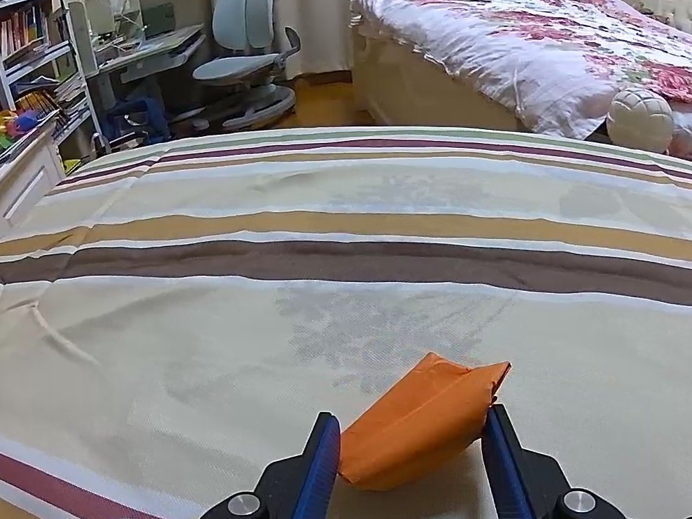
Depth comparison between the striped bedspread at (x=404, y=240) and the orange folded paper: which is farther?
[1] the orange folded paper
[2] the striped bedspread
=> [2] the striped bedspread
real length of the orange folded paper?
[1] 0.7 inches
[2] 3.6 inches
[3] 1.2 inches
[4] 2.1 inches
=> [4] 2.1 inches
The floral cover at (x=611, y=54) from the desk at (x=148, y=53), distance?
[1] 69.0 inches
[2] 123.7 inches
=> [1] 69.0 inches
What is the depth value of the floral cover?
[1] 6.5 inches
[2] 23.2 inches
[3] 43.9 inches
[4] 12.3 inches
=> [2] 23.2 inches
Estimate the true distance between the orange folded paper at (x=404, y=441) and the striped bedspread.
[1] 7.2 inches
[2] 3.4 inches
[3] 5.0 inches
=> [3] 5.0 inches
